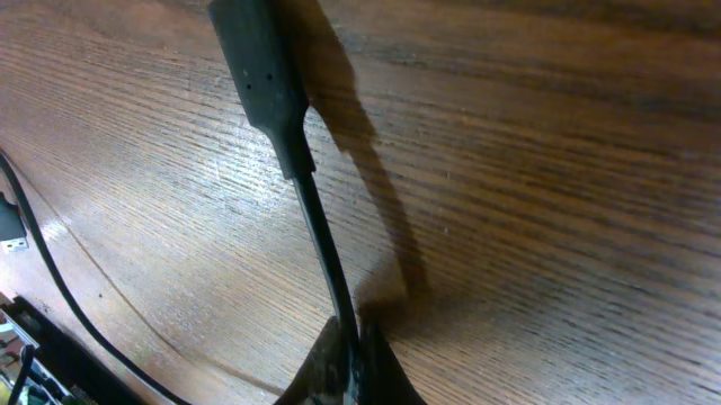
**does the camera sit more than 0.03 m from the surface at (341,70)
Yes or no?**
Yes

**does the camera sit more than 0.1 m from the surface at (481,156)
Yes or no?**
No

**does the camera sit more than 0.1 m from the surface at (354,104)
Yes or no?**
No

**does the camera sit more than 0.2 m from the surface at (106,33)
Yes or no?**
No

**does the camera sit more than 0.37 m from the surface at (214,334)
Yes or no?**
No

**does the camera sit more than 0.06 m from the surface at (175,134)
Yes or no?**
Yes

